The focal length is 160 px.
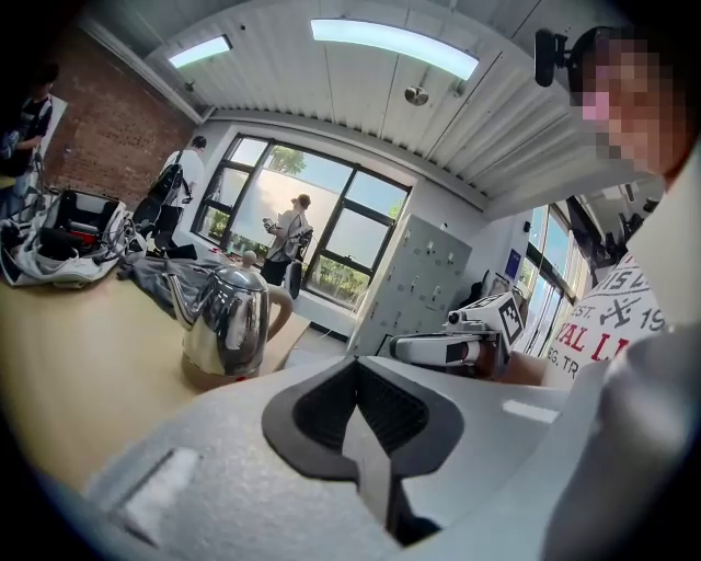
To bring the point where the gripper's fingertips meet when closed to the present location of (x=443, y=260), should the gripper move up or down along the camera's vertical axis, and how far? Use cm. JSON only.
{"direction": "up", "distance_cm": 24.8}

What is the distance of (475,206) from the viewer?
6.909 feet

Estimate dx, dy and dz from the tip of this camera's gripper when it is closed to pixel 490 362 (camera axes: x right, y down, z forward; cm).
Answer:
(16.8, 5.6, 5.1)

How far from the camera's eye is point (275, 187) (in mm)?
2457

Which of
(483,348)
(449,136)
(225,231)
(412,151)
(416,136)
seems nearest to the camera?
(483,348)

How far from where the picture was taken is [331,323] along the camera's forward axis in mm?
2246

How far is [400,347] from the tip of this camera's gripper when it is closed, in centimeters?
8.1

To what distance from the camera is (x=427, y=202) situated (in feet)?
7.13

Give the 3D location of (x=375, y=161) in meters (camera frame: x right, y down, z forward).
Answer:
(0.339, -1.716, 2.152)

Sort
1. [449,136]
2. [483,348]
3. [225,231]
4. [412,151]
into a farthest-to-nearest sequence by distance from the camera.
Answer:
[225,231], [412,151], [449,136], [483,348]

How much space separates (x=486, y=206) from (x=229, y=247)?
427.9 centimetres

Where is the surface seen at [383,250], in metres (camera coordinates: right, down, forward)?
(0.488, -0.411, 2.500)

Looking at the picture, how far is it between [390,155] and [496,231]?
6.888 feet

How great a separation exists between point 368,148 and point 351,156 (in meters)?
0.33

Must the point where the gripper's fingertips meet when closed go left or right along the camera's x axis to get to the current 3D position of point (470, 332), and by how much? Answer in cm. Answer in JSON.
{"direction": "right", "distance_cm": 14.8}

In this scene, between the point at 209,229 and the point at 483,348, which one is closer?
the point at 483,348

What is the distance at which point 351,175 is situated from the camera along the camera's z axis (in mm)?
2429

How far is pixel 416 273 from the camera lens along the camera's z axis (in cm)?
178.5

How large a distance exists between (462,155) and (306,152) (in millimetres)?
2431

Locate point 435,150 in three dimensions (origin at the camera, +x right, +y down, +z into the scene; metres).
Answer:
(1.110, -1.691, 1.752)

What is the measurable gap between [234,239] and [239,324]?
3.02 m

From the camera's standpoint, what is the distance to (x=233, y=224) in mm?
2466

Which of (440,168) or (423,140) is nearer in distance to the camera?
(423,140)

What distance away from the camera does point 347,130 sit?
1.97m

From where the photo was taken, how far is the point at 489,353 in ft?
0.54

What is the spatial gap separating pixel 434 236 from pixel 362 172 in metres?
1.63

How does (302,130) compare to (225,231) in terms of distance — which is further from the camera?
(225,231)
